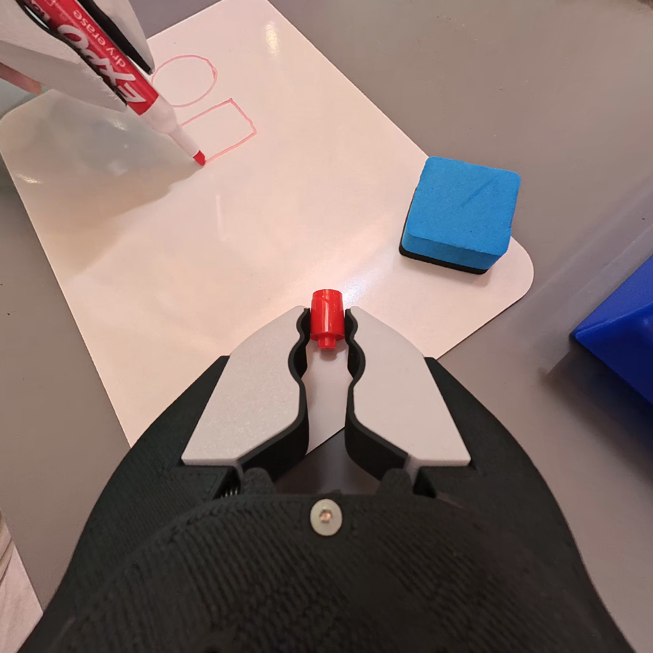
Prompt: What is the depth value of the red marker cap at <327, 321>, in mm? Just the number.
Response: 128

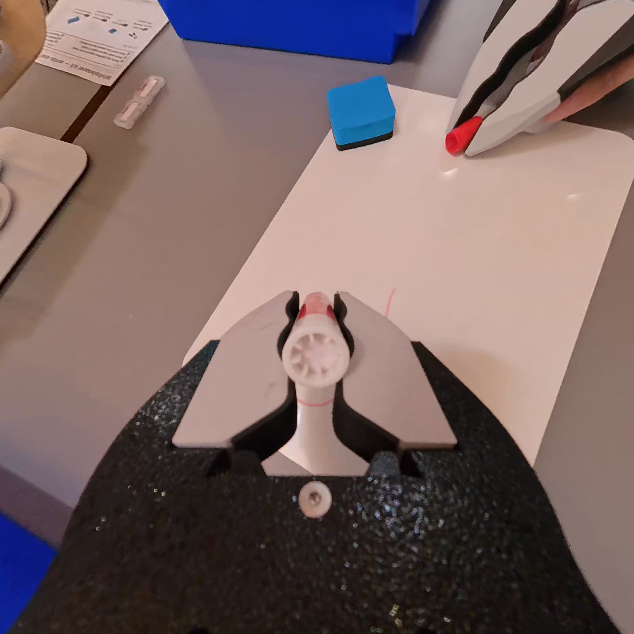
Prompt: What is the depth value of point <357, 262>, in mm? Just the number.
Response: 205

